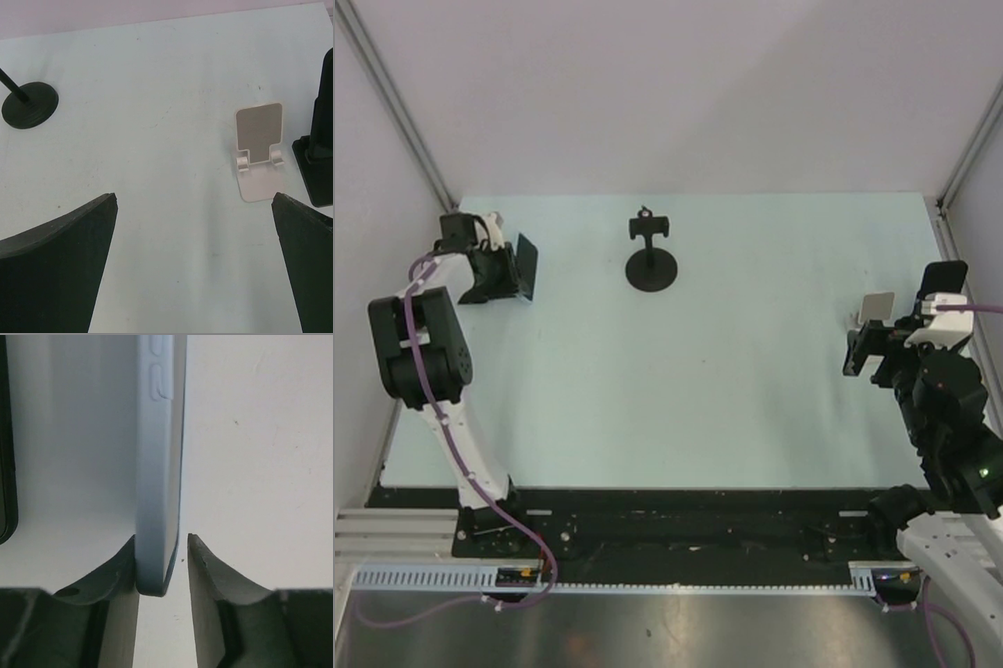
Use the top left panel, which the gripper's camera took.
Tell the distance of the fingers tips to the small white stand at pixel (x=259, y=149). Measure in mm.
253
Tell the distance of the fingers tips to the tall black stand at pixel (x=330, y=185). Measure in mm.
322
